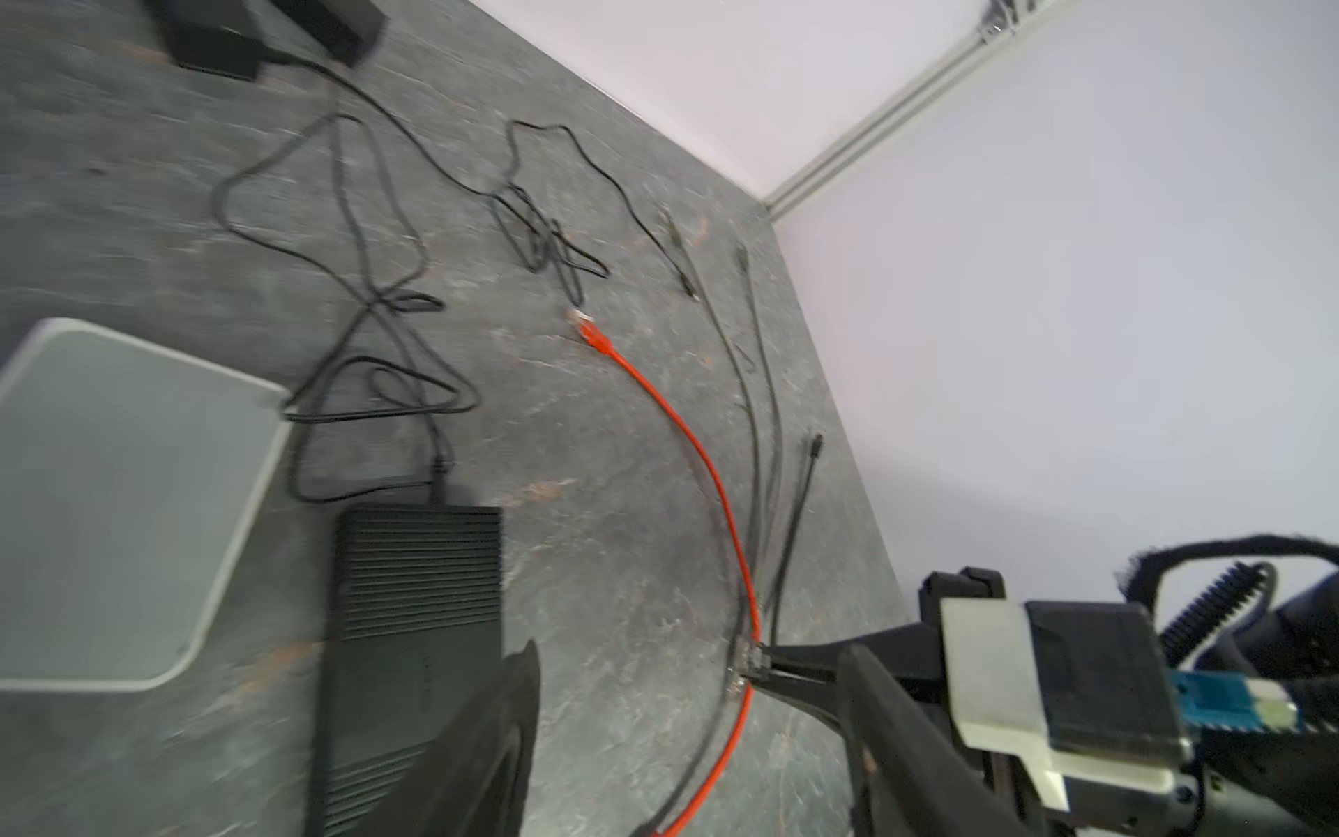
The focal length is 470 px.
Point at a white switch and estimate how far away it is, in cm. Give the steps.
Position in the image: (123, 499)
Edges: (146, 341), (146, 690)
Apparent span = 690 - 341 = 349 px
Physical span ≈ 11.0 cm
Distance from the camera = focal length * physical span / apparent span = 470 * 11.0 / 349 = 14.8 cm
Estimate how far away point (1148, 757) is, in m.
0.103
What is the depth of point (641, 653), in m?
0.305
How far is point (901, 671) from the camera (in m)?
0.185
